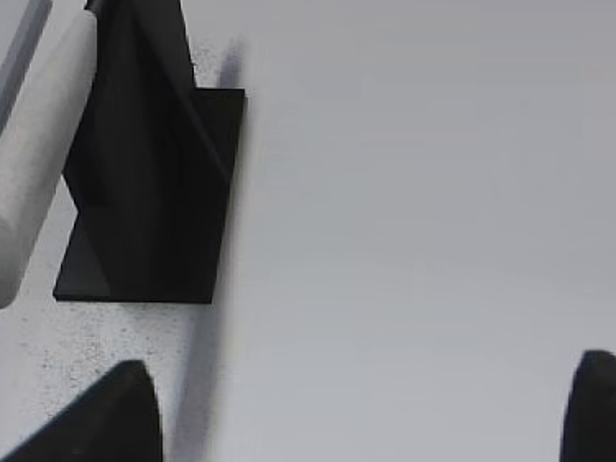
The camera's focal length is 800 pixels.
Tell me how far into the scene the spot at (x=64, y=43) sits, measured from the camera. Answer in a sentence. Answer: The camera's distance to the spot at (x=64, y=43) comes out to 32.5 cm.
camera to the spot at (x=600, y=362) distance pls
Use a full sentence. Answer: Relative to the camera, the spot at (x=600, y=362) sits at a depth of 11.1 cm.
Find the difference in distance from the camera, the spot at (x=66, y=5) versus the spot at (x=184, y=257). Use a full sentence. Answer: Measured from the camera, the spot at (x=66, y=5) sits behind the spot at (x=184, y=257) by 14.3 cm.
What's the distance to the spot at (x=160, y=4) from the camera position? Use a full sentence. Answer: The distance between the lens and the spot at (x=160, y=4) is 41.6 cm.
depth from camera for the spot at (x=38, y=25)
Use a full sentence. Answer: From the lens, the spot at (x=38, y=25) is about 55.6 cm away.
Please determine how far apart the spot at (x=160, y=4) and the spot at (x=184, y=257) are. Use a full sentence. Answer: In the real scene, the spot at (x=160, y=4) and the spot at (x=184, y=257) are separated by 12.8 cm, point to point.
